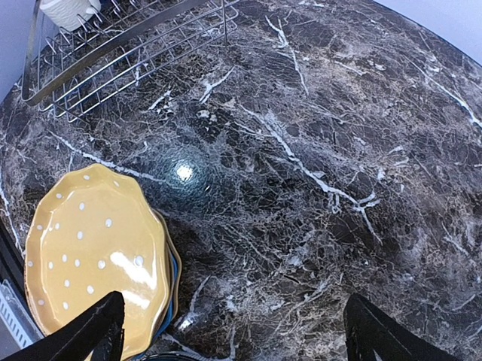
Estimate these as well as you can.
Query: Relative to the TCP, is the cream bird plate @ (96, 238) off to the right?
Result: No
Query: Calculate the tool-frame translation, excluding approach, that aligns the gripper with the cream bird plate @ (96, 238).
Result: 13.3 centimeters to the left, 5.8 centimeters down
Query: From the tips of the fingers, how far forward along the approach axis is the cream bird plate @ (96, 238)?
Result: Approximately 11.2 centimeters
